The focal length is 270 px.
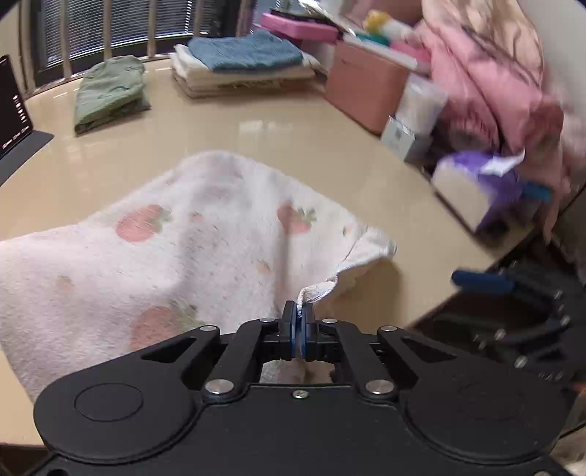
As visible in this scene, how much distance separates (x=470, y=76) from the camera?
0.336 metres

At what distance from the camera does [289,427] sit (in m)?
0.047

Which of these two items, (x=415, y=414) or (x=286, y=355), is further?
(x=286, y=355)

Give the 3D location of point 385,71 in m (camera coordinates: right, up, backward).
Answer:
(0.150, 0.307, -0.406)

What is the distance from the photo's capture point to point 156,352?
0.245 ft

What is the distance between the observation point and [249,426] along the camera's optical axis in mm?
47

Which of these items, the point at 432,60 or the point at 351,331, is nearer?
the point at 351,331

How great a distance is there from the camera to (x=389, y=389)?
2.25 inches

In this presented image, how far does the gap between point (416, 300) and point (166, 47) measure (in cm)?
91.8

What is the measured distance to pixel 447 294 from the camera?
0.282 metres

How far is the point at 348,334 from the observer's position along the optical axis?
95mm

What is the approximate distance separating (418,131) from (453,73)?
12.9cm

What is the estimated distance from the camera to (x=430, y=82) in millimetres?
365

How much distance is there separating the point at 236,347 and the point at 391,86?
1.618 ft

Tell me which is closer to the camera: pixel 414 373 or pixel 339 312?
pixel 414 373

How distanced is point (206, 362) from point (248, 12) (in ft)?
3.188

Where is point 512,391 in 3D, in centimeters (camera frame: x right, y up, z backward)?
(5.3, -3.8, -4.6)
